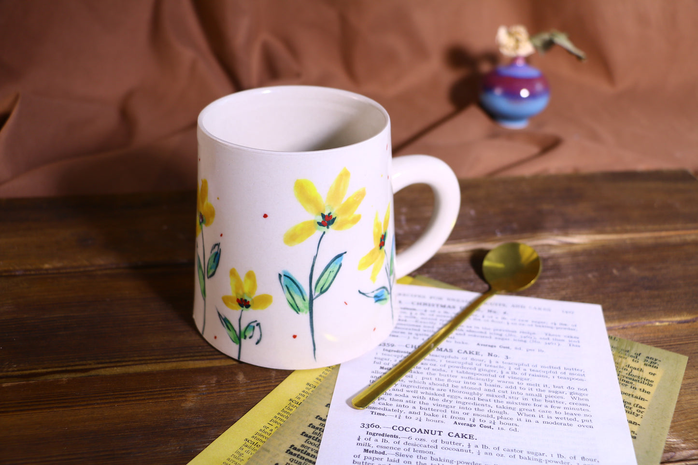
For my lab report, what is the width of the blue and purple vase seen at (x=514, y=93) (inches)?
Answer: approx. 1.6 in
Tell me how wide the white ceramic mug is. Give it in inches.
Answer: approx. 3.5 in
Find which of the white ceramic mug and the gold spoon lies farther from the camera.
Answer: the gold spoon
